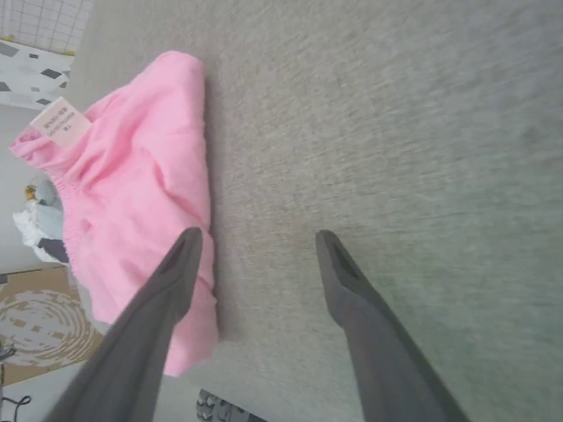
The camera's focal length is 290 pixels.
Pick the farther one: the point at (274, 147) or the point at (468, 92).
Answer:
the point at (274, 147)
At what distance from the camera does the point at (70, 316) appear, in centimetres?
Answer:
approx. 118.5 cm
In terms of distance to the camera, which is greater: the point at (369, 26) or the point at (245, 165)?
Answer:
the point at (245, 165)
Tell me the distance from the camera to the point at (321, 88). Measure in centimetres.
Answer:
approx. 11.2 cm
